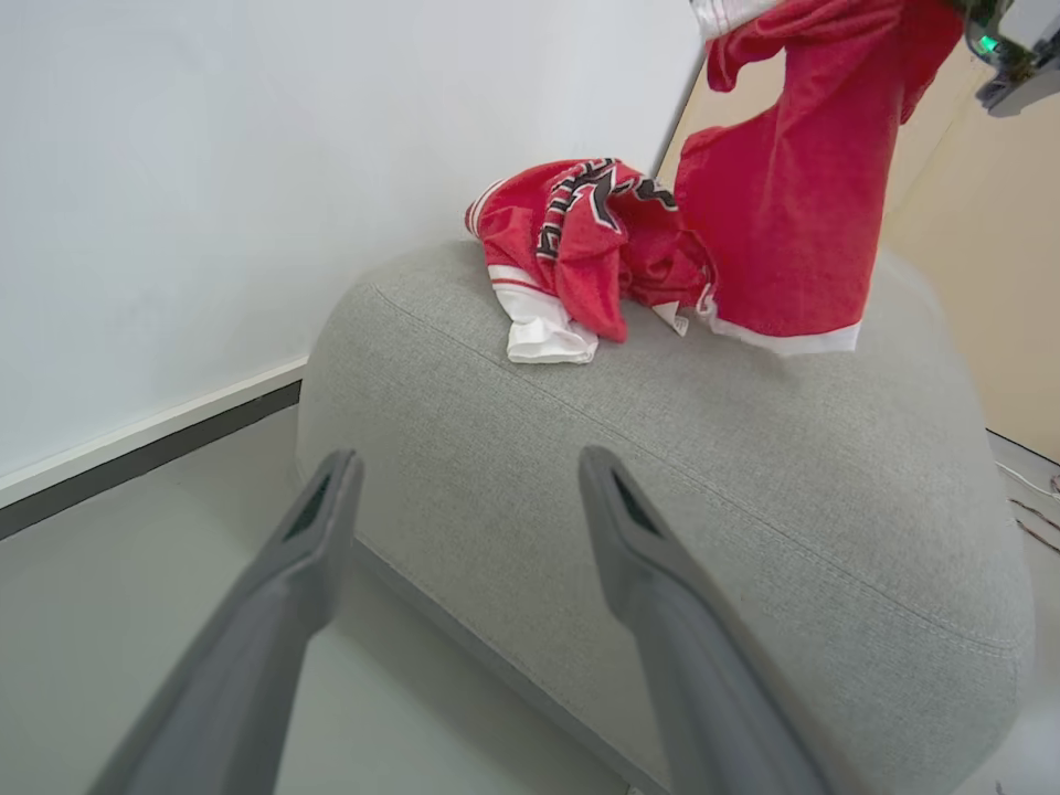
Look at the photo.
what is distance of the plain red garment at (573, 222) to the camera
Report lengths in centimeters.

I'd estimate 35.5 cm.

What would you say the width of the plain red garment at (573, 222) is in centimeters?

My estimate is 12.4 cm.

